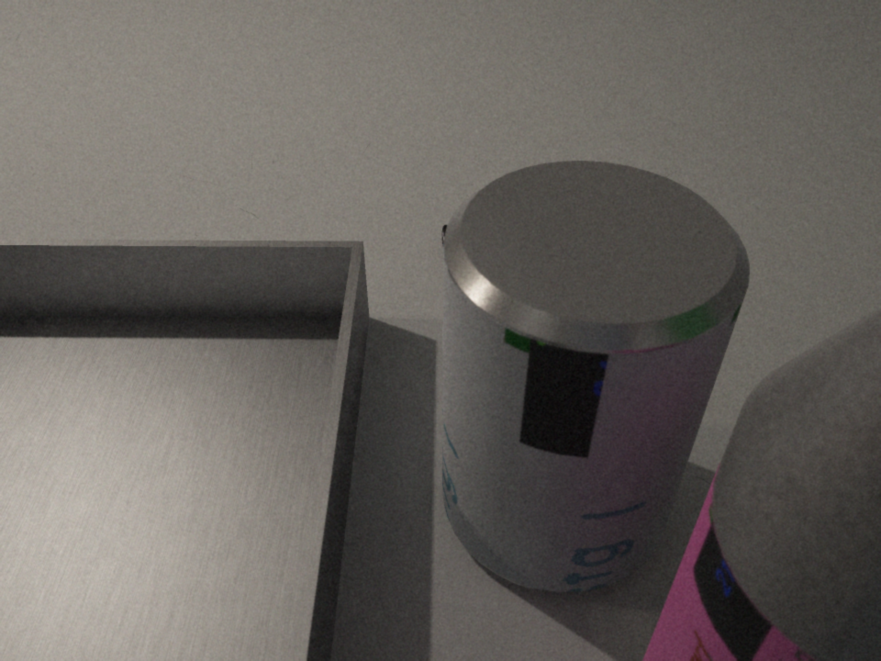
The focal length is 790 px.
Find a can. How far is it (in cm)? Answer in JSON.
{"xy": [578, 364], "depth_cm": 17.2}
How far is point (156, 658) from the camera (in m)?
0.224
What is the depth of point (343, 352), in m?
0.262
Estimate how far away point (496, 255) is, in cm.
18.5
